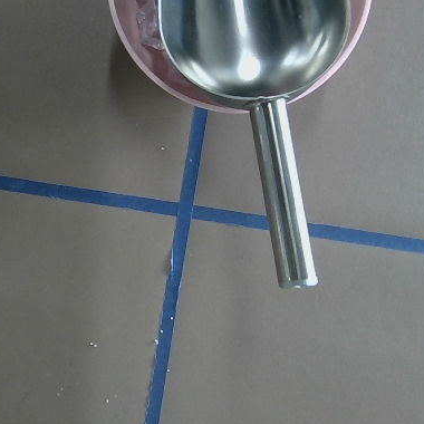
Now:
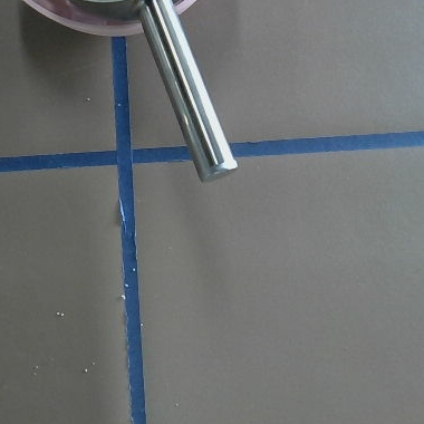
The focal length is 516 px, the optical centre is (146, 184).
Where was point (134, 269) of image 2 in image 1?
[172, 318]
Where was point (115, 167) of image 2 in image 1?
[174, 219]
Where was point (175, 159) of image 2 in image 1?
[233, 223]
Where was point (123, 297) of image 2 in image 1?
[156, 341]
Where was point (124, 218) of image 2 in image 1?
[172, 268]
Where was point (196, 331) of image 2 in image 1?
[217, 387]
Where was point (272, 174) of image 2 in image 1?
[321, 257]
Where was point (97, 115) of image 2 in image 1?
[167, 165]
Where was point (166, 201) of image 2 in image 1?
[215, 260]
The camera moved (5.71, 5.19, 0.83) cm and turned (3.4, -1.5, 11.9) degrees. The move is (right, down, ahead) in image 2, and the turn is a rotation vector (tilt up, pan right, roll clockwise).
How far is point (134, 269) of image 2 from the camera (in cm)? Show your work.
Match in image 1: (172, 318)
Lens distortion: small
Without the rotation = (172, 318) rotated by (-3.4, 1.5, -11.9) degrees = (217, 341)
Parallax in x = 217 - 134 = 83 px
Pixels from centre = 217 - 146 = 71 px
Depth = (focal length * move right - pixels from centre * move ahead) / parallax = (516 * 5.71 - 71 * 0.83) / 83 = (2946.36 - 58.93) / 83 = 2887.43 / 83 = 34.8 cm
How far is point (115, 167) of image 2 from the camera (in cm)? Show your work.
Match in image 1: (174, 219)
Lens distortion: small
Without the rotation = (174, 219) rotated by (-3.4, 1.5, -11.9) degrees = (198, 242)
Parallax in x = 198 - 115 = 83 px
Pixels from centre = 198 - 146 = 52 px
Depth = (focal length * move right - pixels from centre * move ahead) / parallax = (516 * 5.71 - 52 * 0.83) / 83 = (2946.36 - 43.16) / 83 = 2903.2 / 83 = 35.0 cm
